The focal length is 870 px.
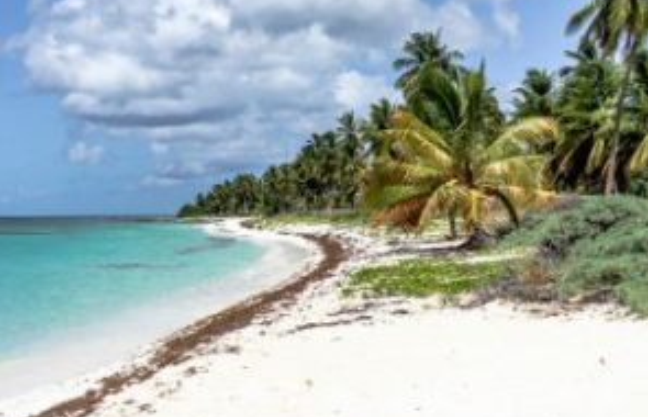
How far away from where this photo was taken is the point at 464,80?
105ft

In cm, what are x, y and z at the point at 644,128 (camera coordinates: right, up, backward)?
(1612, 412, -4576)

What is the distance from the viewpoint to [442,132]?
1227 inches

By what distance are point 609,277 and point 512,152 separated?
50.3 ft

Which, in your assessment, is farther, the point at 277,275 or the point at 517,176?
the point at 277,275

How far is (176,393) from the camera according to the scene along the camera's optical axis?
39.4 ft

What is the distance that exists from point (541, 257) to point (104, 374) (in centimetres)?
1005

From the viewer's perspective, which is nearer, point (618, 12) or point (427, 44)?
point (618, 12)

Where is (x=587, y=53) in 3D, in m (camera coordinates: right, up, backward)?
(16.54, 9.85, -56.52)

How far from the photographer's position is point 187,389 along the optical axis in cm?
1218

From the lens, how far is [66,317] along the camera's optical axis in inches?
985

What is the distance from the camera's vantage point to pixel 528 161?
30101mm

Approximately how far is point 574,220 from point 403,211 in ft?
34.4

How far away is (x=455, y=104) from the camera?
31.5 metres

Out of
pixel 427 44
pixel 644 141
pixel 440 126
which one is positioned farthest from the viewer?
pixel 427 44

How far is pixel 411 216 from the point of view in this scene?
3077 centimetres

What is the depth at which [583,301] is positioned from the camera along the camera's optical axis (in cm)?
1498

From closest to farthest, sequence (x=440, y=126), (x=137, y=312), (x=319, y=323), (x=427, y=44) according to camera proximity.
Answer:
(x=319, y=323) < (x=137, y=312) < (x=440, y=126) < (x=427, y=44)

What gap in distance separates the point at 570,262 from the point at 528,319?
3.62 meters

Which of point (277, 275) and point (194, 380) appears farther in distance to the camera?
point (277, 275)

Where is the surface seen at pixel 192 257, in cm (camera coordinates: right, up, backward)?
(-829, -309, -5407)

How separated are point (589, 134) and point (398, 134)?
22.6m

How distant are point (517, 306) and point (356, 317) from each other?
11.0 feet
